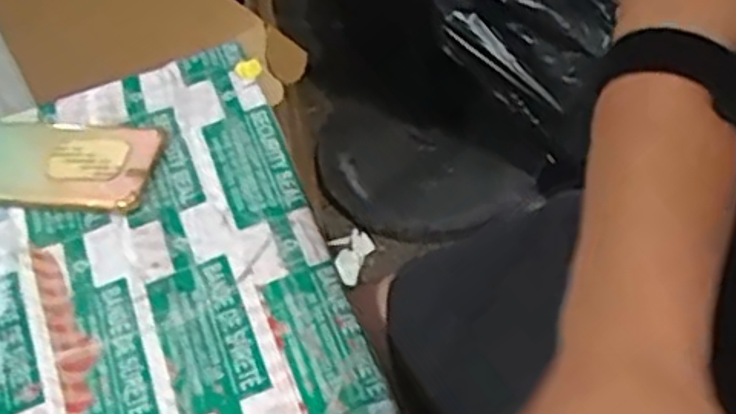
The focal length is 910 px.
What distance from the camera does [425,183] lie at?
4.812 feet

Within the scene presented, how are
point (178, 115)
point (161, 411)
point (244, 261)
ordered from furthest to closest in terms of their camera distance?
1. point (178, 115)
2. point (244, 261)
3. point (161, 411)

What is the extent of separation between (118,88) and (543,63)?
788mm

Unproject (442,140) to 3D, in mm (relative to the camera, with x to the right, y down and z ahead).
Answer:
(126, -111, 1507)

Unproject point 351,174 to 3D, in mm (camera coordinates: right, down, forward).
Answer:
(-24, -55, 1523)

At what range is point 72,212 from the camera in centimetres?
64.5

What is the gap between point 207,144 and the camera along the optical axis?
2.170ft

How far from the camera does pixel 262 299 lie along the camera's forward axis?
577 mm

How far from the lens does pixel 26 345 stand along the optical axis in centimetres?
57.8

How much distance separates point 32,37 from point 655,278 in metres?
1.178

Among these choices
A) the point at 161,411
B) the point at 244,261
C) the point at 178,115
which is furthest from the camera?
the point at 178,115

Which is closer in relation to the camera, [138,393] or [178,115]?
[138,393]

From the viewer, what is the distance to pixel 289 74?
1.038m

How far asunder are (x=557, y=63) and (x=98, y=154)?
0.868 m

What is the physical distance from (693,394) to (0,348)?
442 mm

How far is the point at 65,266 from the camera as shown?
62.9cm

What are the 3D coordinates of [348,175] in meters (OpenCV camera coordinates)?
(-0.029, -0.053, 1.525)

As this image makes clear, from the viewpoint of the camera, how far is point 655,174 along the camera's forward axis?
13.10 inches

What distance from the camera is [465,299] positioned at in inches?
23.39

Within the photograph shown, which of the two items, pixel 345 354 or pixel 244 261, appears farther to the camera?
pixel 244 261

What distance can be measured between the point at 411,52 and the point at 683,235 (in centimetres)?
131.7

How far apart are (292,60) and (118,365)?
0.547 m
